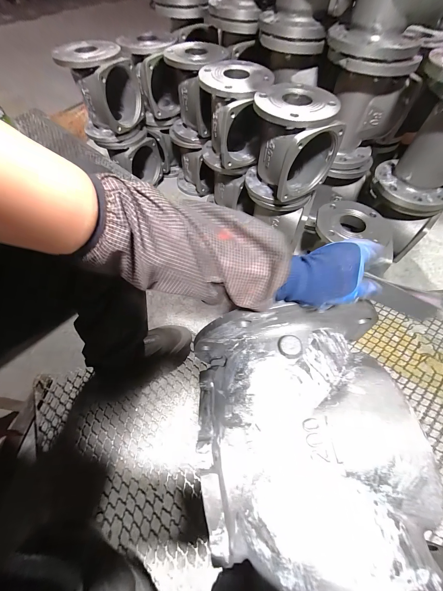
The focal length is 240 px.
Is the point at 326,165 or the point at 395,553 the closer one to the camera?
the point at 395,553

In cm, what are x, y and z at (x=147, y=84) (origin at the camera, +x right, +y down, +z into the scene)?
(-23.1, -66.0, 74.3)

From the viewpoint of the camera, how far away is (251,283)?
0.273 metres

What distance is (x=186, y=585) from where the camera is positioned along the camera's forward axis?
0.419 m

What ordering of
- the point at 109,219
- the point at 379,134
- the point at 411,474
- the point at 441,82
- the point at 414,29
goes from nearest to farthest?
the point at 109,219, the point at 411,474, the point at 441,82, the point at 414,29, the point at 379,134

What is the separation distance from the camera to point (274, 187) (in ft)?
2.058

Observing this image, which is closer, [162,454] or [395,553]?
[395,553]

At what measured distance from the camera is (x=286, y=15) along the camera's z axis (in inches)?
20.86

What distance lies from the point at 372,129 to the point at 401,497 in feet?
2.495

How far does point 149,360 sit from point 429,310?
0.525m

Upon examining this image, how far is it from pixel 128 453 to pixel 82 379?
21.0cm

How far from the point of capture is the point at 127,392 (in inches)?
22.62

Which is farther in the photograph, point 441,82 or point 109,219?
point 441,82

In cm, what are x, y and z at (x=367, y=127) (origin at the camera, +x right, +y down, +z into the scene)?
(37.2, -42.6, 60.5)

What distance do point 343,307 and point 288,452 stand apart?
20.6cm

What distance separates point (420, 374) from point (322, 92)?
692mm

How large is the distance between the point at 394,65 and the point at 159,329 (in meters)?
0.749

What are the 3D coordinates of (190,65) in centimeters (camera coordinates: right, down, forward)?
(-8.0, -58.9, 61.0)

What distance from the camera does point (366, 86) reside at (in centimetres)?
55.6

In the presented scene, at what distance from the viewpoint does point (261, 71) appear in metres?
0.575

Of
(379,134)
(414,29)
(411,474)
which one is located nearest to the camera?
(411,474)

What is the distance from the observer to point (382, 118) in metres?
0.587

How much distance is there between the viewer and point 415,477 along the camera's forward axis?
25.7 cm
